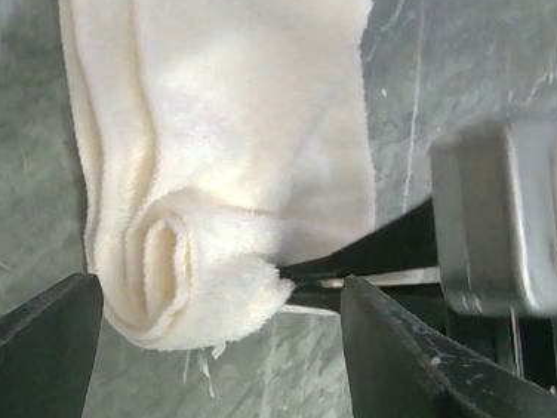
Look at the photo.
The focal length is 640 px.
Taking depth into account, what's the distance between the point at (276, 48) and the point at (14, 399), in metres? 0.212 m
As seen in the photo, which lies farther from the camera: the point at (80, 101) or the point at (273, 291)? The point at (273, 291)
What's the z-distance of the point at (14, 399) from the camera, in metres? 0.095 m
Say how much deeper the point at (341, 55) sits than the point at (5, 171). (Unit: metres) 0.081 m
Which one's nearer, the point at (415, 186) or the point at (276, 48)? The point at (276, 48)
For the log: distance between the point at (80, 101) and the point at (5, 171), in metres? 0.038 m
